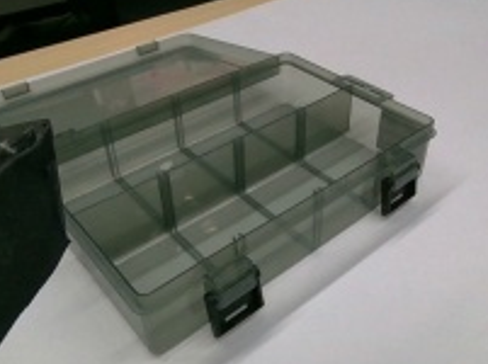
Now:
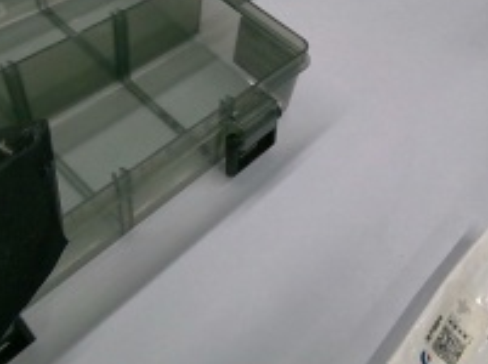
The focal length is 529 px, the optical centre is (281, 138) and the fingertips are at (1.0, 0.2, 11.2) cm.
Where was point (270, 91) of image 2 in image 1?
[408, 148]
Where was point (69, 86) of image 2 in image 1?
[266, 161]
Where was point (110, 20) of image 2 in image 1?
[291, 115]
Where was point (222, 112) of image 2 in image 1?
[379, 159]
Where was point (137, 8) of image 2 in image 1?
[309, 108]
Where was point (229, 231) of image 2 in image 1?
[389, 251]
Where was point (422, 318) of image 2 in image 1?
out of view
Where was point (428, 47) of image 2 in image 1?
out of view
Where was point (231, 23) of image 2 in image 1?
[373, 119]
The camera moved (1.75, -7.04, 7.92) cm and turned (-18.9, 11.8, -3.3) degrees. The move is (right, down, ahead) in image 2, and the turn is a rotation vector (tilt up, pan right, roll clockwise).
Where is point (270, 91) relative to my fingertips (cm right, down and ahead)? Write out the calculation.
In image 1: (408, 148)
Lens distortion: small
Without the rotation = (408, 148) rotated by (18.9, -11.8, 3.3) degrees = (303, -26)
Shift in y = -26 - 91 = -117 px
Pixels from centre = -26 - 138 = -164 px
Depth = (focal length × move down - pixels from centre × move ahead) / shift = (529 × (-7.04) - (-164) × 7.92) / (-117) = (-3724.16 - (-1298.88)) / (-117) = -2425.28 / (-117) = 20.7 cm
Right of the camera = (x - centre x) × depth / focal length = (270 - 281) × 20.7 / 529 = -0.4 cm
Down from the camera = (y - centre y) × depth / focal length = (91 - 138) × 20.7 / 529 = -1.8 cm
From the fingertips = (right, down, depth) - fingertips = (-0.4, -1.8, 20.7) - (1.0, 0.2, 11.2) = (-1.4, -2.0, 9.5) cm
Would closing now pinch that exact spot? no
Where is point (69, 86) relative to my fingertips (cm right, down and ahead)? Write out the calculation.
In image 1: (266, 161)
Lens distortion: small
Without the rotation = (266, 161) rotated by (18.9, -11.8, 3.3) degrees = (155, -25)
Shift in y = -25 - 86 = -111 px
Pixels from centre = -25 - 138 = -163 px
Depth = (focal length × move down - pixels from centre × move ahead) / shift = (529 × (-7.04) - (-163) × 7.92) / (-111) = (-3724.16 - (-1290.96)) / (-111) = -2433.2 / (-111) = 21.9 cm
Right of the camera = (x - centre x) × depth / focal length = (69 - 281) × 21.9 / 529 = -8.8 cm
Down from the camera = (y - centre y) × depth / focal length = (86 - 138) × 21.9 / 529 = -2.2 cm
From the fingertips = (right, down, depth) - fingertips = (-8.8, -2.2, 21.9) - (1.0, 0.2, 11.2) = (-9.8, -2.4, 10.7) cm
Would closing now pinch that exact spot? no
